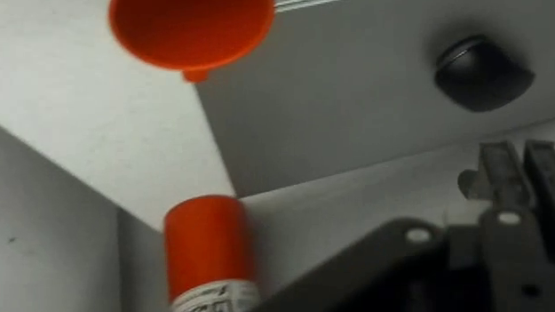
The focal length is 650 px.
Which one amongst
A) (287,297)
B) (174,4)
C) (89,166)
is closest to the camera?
(287,297)

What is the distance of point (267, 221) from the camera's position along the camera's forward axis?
0.705 metres

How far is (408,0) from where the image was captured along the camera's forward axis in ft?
1.560

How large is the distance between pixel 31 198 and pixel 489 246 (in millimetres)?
619

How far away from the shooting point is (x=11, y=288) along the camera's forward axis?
2.031 feet

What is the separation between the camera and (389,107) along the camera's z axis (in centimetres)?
58.1

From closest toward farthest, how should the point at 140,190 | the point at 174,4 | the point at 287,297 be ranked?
the point at 287,297 < the point at 174,4 < the point at 140,190

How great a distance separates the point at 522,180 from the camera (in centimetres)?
14.2

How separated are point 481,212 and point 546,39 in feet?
1.506

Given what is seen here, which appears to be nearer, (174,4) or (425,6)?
(174,4)

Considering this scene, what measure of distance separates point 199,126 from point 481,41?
0.249 m

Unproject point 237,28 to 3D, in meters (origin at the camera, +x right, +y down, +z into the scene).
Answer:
(-0.021, -0.070, 0.364)

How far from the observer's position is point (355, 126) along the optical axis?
596 mm

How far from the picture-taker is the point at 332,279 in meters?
0.110

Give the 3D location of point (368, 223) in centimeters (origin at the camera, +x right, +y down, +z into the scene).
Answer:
(9.4, 6.9, 66.8)

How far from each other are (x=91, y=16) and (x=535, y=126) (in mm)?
432

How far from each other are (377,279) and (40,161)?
63.3cm

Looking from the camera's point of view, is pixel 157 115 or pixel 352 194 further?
pixel 352 194

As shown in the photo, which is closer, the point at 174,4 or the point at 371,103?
the point at 174,4

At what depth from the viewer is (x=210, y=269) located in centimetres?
62.6

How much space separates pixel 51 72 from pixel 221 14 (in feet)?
0.616

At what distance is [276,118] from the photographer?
56.8 centimetres

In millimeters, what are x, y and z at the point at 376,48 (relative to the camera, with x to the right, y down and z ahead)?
(78, -86, 513)
